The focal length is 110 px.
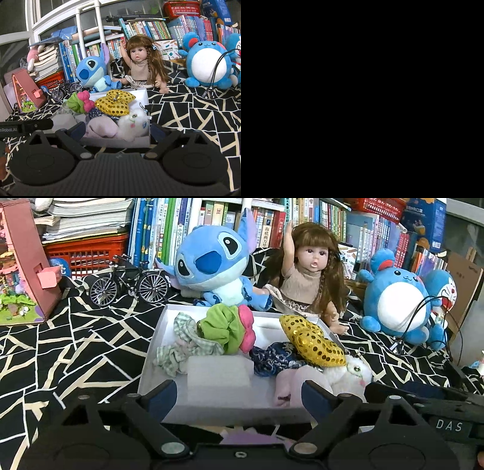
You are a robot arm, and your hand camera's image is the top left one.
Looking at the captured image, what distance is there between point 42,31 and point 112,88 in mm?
811

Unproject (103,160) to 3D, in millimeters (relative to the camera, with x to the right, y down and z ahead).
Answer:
(-9, 36, 56)

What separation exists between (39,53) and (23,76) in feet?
0.601

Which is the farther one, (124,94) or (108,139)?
(124,94)

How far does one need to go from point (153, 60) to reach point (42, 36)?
0.920 m

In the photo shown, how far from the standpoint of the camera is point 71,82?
57.1cm

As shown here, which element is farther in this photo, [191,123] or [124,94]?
[124,94]

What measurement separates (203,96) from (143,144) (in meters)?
0.267

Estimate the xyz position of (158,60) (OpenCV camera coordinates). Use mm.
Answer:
(146, -132, 384)

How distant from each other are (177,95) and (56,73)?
57.8 cm

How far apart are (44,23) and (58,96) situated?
26.29 inches

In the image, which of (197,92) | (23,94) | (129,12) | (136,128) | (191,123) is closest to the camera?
(136,128)

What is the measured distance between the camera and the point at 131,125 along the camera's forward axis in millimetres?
213

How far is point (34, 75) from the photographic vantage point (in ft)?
1.680

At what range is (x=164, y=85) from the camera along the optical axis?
40.0cm

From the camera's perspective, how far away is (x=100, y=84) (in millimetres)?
458

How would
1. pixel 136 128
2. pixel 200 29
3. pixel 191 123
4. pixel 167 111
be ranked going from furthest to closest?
pixel 200 29
pixel 167 111
pixel 191 123
pixel 136 128

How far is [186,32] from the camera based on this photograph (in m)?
0.418

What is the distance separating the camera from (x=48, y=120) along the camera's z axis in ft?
0.534

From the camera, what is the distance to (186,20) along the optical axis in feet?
1.309

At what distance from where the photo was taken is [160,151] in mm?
64

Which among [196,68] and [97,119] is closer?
[97,119]

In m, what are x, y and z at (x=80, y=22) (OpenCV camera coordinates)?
(-0.197, -0.375, 0.453)
